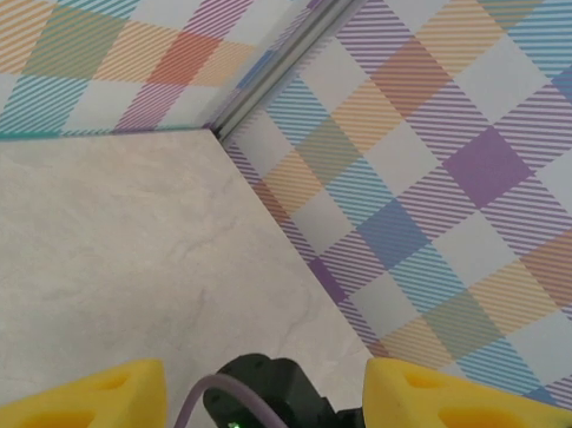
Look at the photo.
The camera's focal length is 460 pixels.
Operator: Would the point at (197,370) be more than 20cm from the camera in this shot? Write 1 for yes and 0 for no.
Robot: 1
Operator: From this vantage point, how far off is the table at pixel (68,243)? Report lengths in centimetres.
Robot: 46.5
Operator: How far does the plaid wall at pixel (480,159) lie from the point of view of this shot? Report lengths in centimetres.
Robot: 68.8
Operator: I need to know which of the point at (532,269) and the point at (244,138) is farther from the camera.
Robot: point at (244,138)
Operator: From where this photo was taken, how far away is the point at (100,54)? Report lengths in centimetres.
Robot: 49.8
